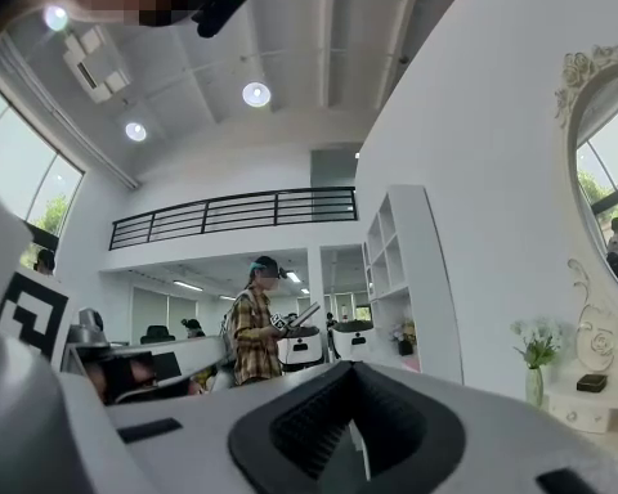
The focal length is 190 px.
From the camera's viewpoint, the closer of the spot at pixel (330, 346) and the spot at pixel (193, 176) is the spot at pixel (330, 346).
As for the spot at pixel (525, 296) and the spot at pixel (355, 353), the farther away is the spot at pixel (355, 353).
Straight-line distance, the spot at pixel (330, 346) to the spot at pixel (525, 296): 2.5 metres.
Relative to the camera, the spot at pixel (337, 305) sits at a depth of 5.8 metres.
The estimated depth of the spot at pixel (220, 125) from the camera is 4.9 metres.
